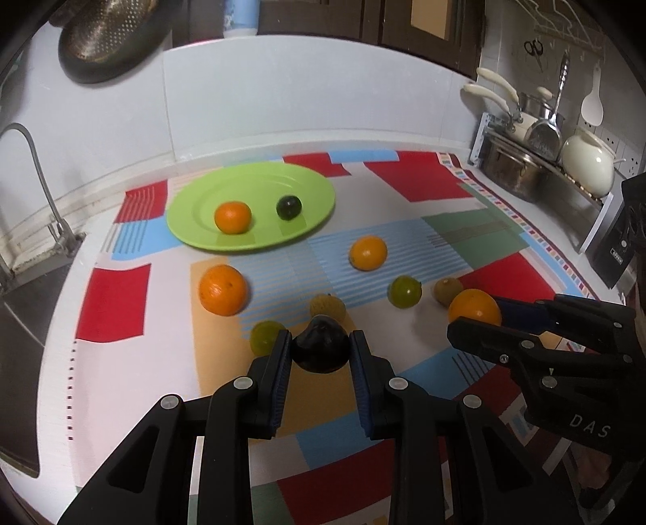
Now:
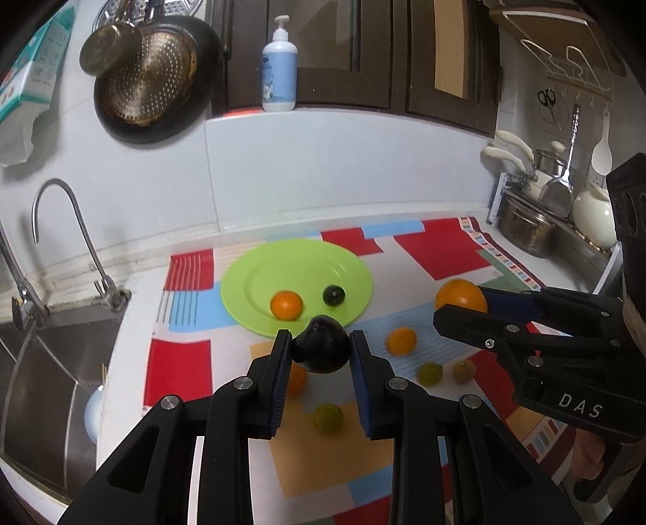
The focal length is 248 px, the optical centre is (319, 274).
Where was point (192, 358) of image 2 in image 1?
[131, 284]
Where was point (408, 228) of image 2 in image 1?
[380, 156]
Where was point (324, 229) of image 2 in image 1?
[287, 154]
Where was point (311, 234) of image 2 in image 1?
[272, 158]
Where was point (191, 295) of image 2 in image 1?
[139, 224]
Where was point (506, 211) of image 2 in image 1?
[489, 152]
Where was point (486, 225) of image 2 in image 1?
[468, 165]
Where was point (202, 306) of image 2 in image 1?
[149, 233]
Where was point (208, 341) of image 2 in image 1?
[149, 265]
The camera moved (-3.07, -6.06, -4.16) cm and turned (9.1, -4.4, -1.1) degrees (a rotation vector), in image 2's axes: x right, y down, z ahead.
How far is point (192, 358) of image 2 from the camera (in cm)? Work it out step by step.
In image 1: (131, 284)
Lens distortion: too large to triangulate
Depth ~ 25.8 cm
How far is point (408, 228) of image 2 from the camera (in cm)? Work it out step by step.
In image 1: (380, 156)
Lens distortion: too large to triangulate
Depth ~ 51.1 cm
